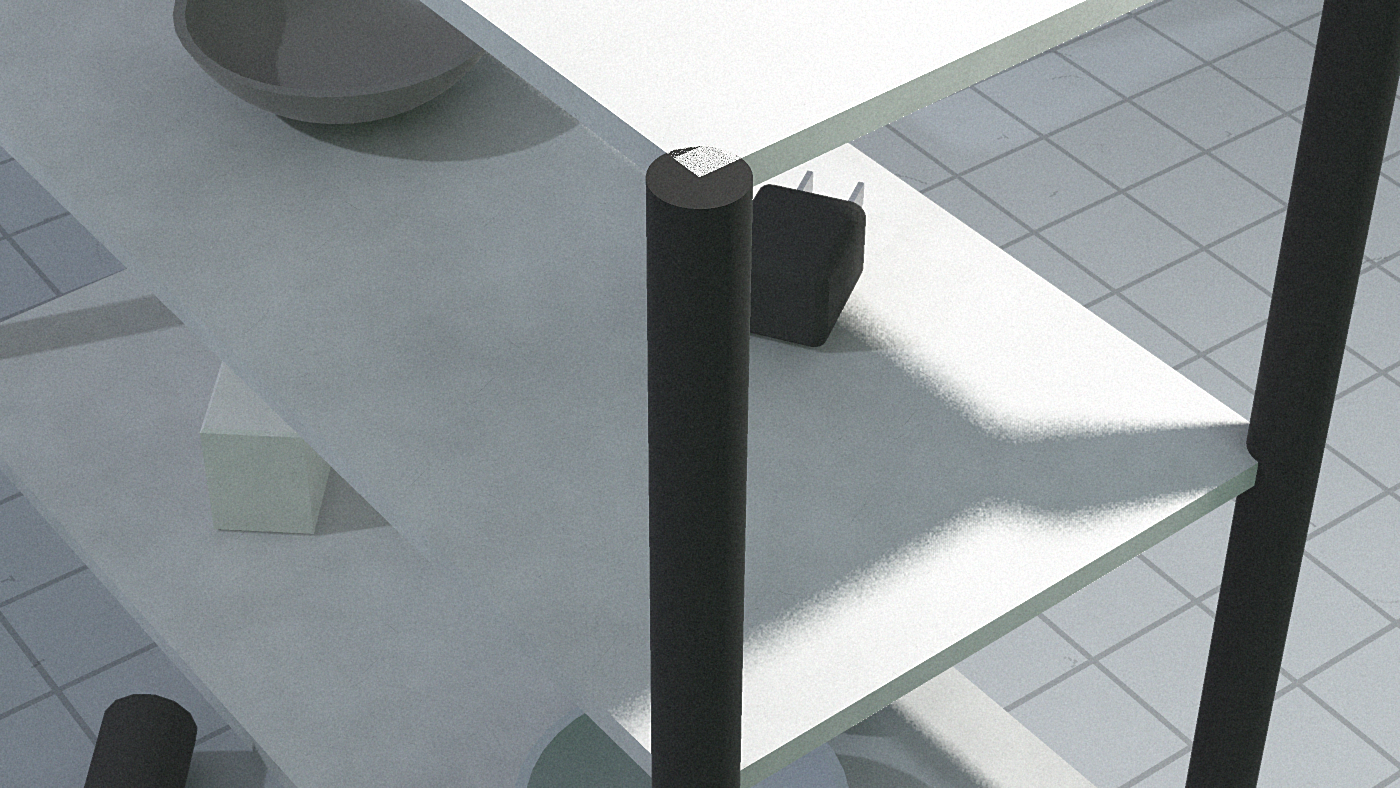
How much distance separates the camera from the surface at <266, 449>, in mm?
766
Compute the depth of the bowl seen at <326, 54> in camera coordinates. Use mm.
708
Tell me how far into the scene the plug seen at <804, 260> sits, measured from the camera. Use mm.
612
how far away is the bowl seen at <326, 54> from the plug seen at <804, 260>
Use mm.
164
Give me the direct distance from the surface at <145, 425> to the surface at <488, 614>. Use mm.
287
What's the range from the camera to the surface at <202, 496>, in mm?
799
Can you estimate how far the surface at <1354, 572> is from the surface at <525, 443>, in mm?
296
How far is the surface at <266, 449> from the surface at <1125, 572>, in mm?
246
